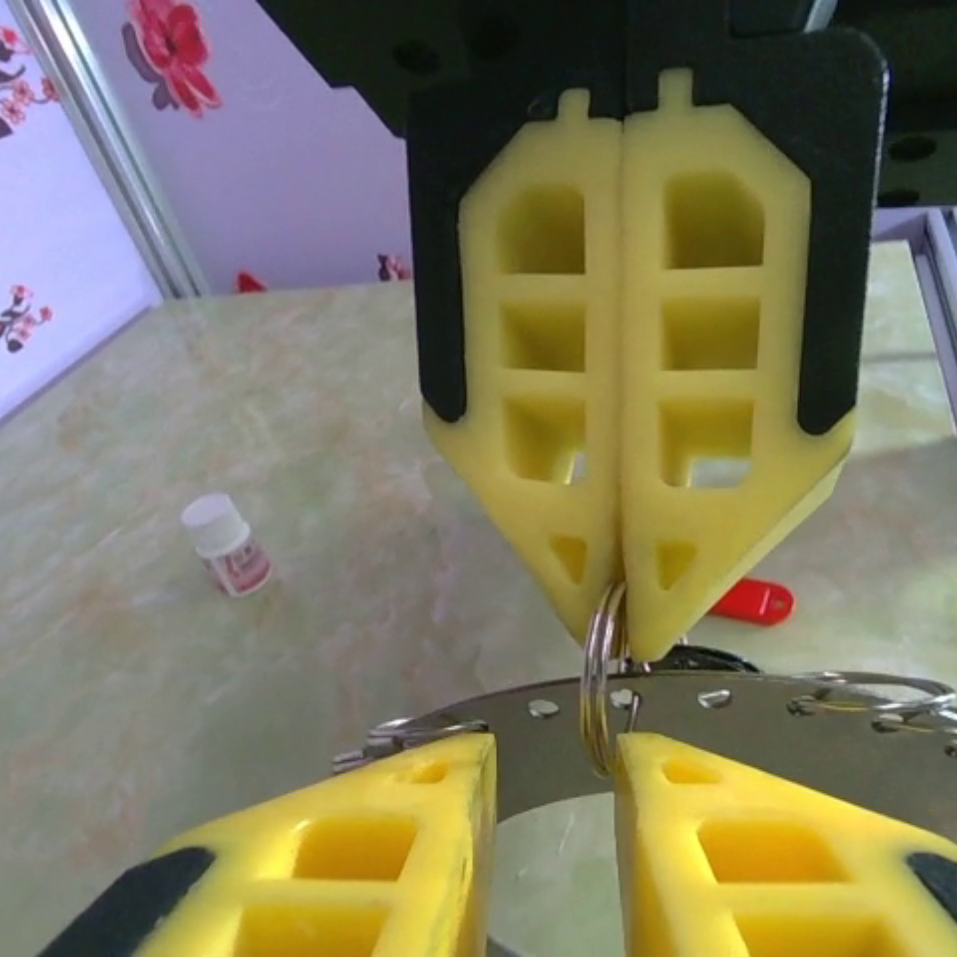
[request] Measuring horizontal pixel position from the image's left edge, is the small red key @ column 758, row 603 farther from that edge than the small white bottle @ column 236, row 563?
[reply] yes
[request] From the camera's view, to catch the small red key @ column 758, row 603 before it topples sideways into the small white bottle @ column 236, row 563, put the support on its left or right side?
[reply] left
